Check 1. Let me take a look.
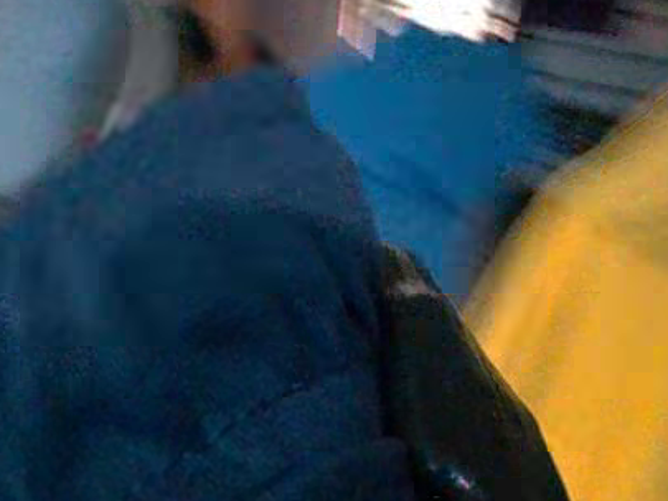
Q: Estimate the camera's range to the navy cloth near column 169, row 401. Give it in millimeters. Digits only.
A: 62
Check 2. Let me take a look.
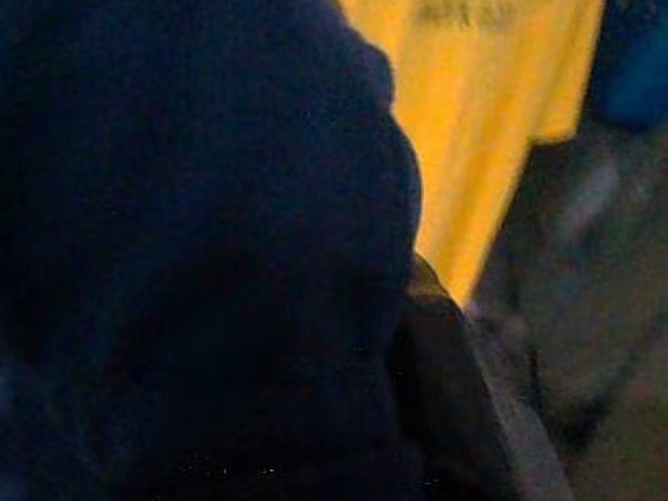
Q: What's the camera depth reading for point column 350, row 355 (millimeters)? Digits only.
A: 62
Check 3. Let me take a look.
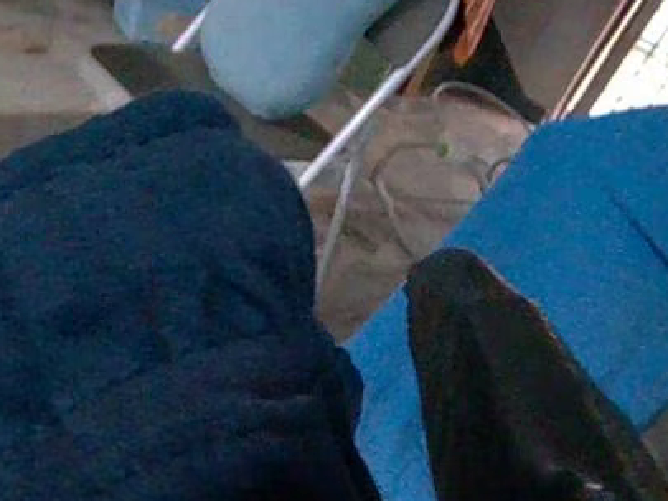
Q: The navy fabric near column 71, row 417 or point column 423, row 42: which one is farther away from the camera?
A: point column 423, row 42
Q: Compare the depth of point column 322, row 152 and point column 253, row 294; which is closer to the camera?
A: point column 253, row 294
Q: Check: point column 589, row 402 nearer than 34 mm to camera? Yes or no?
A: No.
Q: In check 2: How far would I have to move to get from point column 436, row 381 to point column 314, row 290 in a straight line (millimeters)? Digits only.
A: 15
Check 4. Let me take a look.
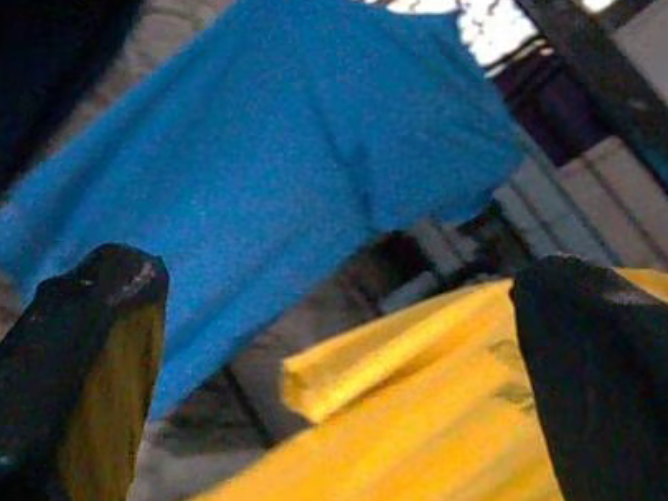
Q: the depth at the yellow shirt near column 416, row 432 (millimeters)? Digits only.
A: 683
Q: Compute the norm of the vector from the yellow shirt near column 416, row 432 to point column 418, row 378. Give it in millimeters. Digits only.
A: 89
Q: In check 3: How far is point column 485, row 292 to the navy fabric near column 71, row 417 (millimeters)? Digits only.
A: 54
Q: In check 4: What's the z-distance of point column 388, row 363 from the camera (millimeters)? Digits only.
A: 593
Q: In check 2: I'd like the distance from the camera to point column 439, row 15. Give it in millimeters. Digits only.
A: 666
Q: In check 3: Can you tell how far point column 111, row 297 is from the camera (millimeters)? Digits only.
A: 81
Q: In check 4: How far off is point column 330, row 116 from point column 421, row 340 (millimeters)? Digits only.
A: 323
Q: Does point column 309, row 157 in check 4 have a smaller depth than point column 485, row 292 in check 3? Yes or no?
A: No.
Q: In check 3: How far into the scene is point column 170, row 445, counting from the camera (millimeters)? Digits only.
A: 71
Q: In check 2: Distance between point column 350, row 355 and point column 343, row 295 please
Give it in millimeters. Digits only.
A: 6
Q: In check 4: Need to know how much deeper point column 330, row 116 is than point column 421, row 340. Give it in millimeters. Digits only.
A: 201
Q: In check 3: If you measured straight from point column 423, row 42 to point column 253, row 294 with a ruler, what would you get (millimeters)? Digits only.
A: 952
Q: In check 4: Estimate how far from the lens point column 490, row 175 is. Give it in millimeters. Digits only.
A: 860
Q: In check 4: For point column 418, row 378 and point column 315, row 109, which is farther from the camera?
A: point column 315, row 109
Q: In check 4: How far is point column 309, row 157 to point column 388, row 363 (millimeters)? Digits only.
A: 315
